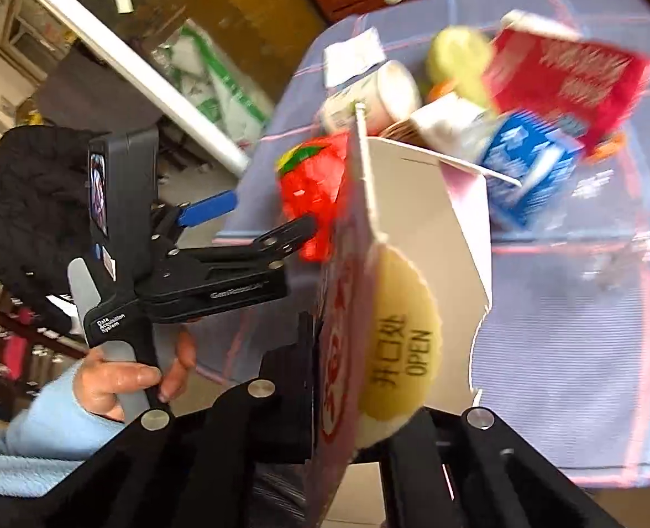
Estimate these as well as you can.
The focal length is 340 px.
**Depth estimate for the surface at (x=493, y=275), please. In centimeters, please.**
The depth is 22.0 centimeters.

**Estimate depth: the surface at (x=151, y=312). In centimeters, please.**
Around 17.0 centimeters.

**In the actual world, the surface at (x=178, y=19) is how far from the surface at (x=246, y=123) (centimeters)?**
Straight line: 43.3 centimeters.

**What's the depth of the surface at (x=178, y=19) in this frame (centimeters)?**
I'd estimate 79.2 centimeters.

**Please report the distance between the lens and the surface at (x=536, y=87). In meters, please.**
The surface at (x=536, y=87) sits about 0.211 meters away.

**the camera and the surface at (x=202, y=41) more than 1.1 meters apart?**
no

